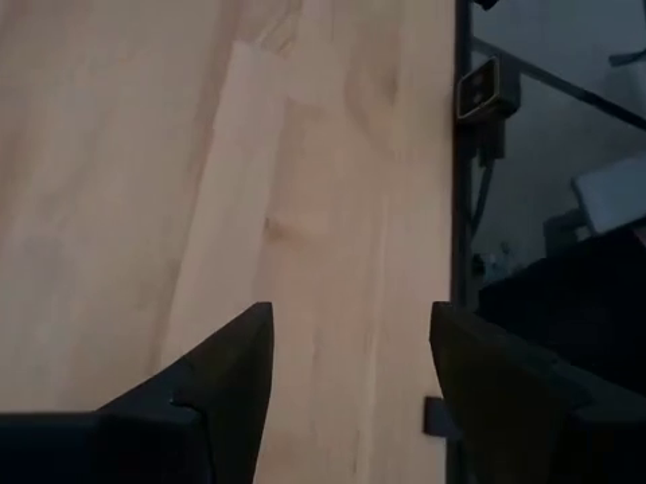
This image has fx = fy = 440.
Operator: Between point (614,121) and point (18,31), what's the distance (cm)? Just the number.
Robot: 230
Operator: How far are point (343,229) and point (7,339) from each other (cm)? Just the number.
Robot: 22
Operator: Give the depth of point (619,98) relative to the camera. Give it in cm. Just the number.
Robot: 203
Operator: Point (7,339) is how far from the camera (cm)? Just the number.
Robot: 23
Operator: From the camera, how far is point (614,121) (cm)? Just the number.
Robot: 197
Operator: Distance of point (12,70) from the lens (cm)? Just the number.
Robot: 26
